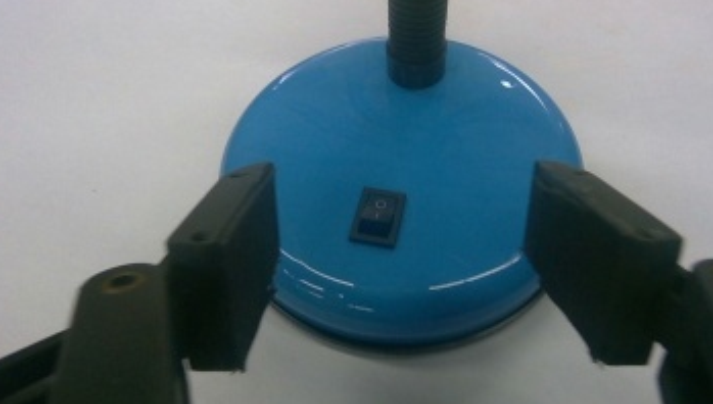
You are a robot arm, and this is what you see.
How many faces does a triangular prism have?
A triangular prism has five faces.
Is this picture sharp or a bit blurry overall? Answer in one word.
Blurry
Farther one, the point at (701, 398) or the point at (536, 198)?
the point at (536, 198)
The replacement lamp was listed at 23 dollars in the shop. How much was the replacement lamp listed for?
It was listed at 23 dollars.
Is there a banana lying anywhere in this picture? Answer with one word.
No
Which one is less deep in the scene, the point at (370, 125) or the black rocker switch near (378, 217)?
the black rocker switch near (378, 217)
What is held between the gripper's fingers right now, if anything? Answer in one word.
Nothing
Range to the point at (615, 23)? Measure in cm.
23.7 cm
